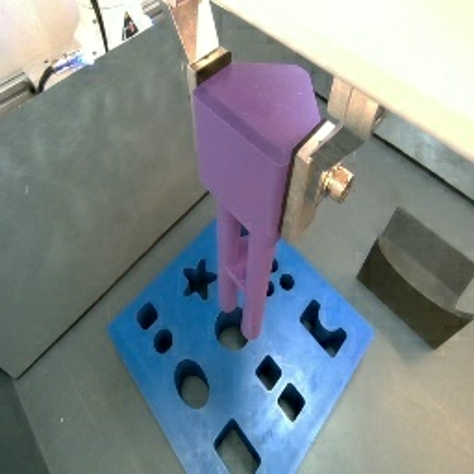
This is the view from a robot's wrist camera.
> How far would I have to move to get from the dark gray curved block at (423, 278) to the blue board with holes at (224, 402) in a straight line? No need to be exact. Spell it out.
Thirty-one centimetres.
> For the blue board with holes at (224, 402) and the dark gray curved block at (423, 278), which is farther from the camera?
The dark gray curved block.
